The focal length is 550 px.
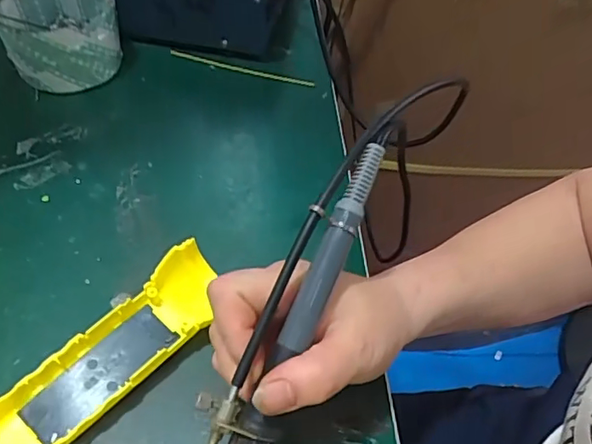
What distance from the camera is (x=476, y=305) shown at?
12.56 inches

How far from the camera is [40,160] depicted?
411 mm

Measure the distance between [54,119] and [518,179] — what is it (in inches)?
23.75

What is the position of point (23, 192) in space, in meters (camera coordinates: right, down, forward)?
(-0.196, -0.019, 0.390)

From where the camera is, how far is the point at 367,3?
0.579 m

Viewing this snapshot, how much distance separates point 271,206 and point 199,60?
185 millimetres

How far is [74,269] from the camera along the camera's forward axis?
0.348m

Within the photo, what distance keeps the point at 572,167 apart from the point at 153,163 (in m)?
0.578

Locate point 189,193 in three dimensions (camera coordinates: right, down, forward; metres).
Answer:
(-0.077, -0.018, 0.395)

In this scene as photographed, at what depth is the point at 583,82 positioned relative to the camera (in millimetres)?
675

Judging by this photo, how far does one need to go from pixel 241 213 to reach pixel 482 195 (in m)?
0.503

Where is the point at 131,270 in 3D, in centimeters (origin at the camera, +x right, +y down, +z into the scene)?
(-10.7, 3.3, 34.7)

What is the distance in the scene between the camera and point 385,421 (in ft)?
0.965

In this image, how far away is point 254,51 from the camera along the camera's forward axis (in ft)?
1.640

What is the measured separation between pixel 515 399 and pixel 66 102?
440mm

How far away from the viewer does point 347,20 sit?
0.596m

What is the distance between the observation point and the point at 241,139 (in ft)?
1.466
